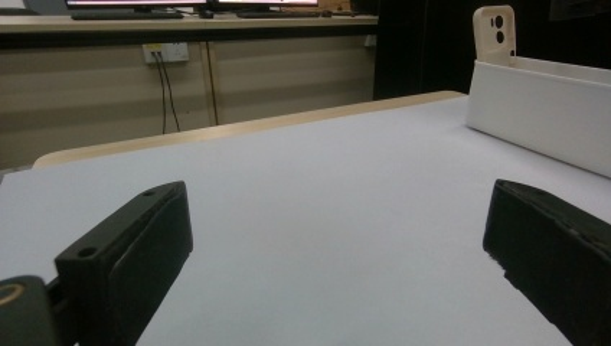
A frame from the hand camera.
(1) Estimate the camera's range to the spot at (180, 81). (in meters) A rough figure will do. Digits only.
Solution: 1.35
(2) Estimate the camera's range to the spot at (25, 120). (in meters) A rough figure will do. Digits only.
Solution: 1.14
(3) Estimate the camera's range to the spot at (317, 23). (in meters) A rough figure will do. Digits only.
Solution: 1.20
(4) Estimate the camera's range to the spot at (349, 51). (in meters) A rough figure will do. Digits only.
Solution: 1.73
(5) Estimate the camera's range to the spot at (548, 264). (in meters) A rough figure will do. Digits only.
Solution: 0.07
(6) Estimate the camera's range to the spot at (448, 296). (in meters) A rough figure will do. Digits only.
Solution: 0.20
